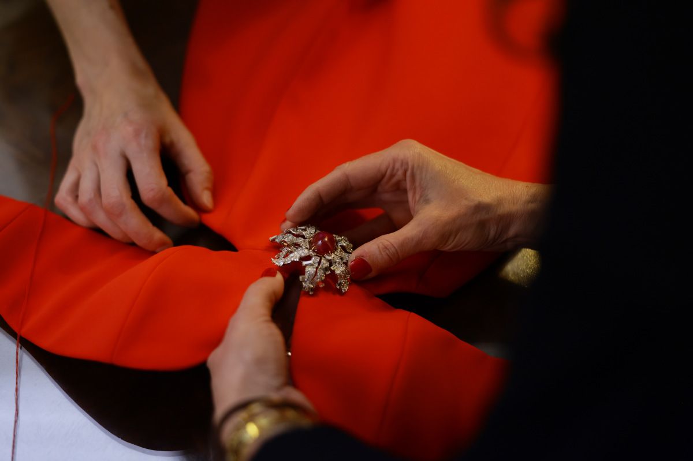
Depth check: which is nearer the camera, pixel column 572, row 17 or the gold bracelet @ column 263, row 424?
Pixel column 572, row 17
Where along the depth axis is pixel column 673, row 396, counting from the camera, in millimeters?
330 millimeters
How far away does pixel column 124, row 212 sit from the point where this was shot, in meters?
0.501 meters
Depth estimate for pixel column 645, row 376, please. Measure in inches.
13.0 inches
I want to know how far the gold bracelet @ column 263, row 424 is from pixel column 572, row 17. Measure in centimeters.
27.0 centimeters
